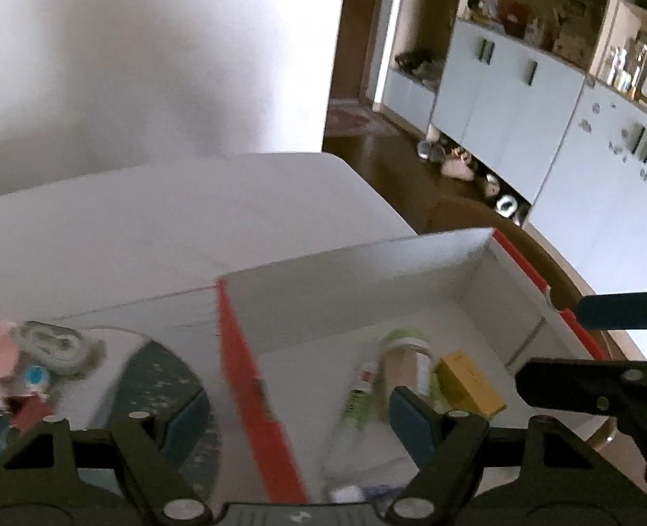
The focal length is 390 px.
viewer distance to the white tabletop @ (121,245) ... 16.1 in
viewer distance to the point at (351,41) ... 106.3 in
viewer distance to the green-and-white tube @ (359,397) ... 12.2 in
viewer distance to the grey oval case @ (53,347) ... 11.1 in
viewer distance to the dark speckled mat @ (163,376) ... 11.8 in
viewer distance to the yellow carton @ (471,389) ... 11.8 in
